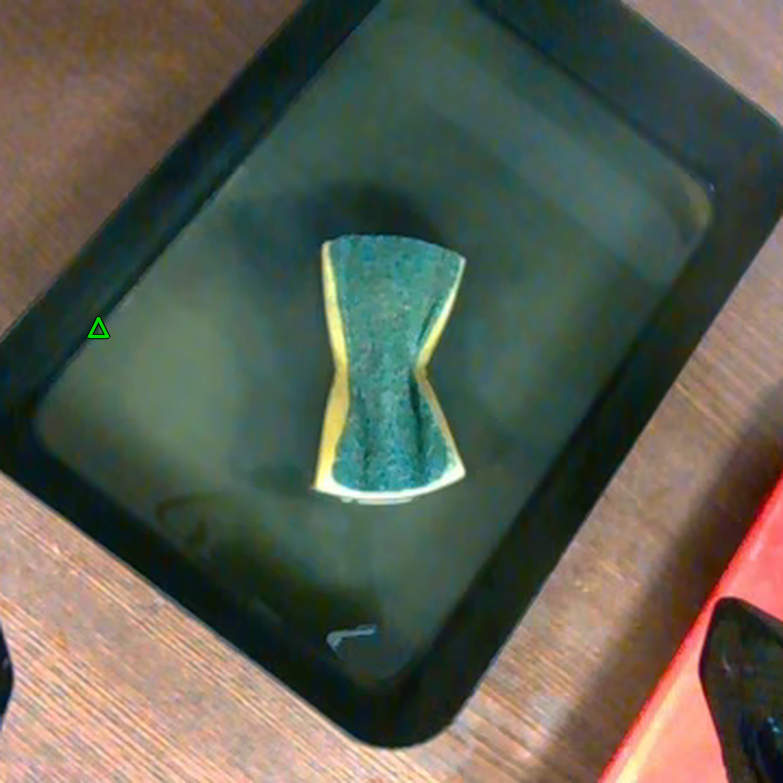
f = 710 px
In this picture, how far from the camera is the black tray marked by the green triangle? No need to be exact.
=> 10 in.
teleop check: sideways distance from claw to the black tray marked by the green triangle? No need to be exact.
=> Left 4 in.
